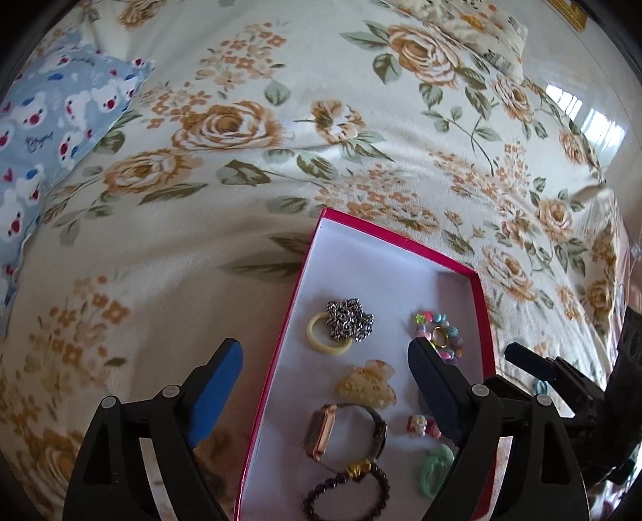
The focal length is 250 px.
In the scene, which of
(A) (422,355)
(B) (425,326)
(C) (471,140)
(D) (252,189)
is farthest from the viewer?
(C) (471,140)

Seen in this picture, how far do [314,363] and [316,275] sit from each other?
84mm

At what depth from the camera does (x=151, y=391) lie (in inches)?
5.68

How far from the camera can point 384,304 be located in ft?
0.772

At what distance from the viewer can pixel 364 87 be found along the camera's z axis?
34.4 cm

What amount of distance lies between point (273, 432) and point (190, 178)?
31.2 cm

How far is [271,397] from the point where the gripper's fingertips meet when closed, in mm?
71

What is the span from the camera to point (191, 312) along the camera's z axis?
185mm

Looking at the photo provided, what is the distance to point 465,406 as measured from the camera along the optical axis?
0.064m

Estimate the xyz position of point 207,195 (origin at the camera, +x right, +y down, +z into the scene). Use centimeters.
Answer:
(-14.5, -9.7, 27.0)

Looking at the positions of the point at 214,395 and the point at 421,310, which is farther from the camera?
the point at 421,310

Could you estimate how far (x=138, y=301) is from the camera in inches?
7.14

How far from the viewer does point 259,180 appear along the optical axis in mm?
319

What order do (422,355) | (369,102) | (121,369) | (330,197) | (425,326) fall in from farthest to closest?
(369,102), (330,197), (425,326), (121,369), (422,355)

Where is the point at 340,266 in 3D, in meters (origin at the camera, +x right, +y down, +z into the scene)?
(0.016, -0.008, 0.245)

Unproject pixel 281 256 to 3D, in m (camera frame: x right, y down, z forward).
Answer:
(-0.042, -0.017, 0.233)

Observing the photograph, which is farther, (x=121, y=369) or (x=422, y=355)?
(x=121, y=369)

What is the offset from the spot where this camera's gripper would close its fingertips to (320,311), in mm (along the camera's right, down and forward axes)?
(-4, -3, 79)

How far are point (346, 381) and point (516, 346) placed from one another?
15.8cm

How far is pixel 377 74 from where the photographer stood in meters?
0.329

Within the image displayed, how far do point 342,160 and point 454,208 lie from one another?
220mm

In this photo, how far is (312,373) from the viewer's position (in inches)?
7.00

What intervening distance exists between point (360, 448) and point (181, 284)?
205mm

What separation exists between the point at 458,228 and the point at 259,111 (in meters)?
0.383

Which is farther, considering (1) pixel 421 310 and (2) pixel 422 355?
(1) pixel 421 310

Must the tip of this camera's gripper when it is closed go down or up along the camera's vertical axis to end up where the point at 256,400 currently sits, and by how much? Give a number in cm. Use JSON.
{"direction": "down", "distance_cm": 5.5}

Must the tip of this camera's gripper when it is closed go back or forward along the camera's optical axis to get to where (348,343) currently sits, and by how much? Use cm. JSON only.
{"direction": "forward", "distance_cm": 6.6}
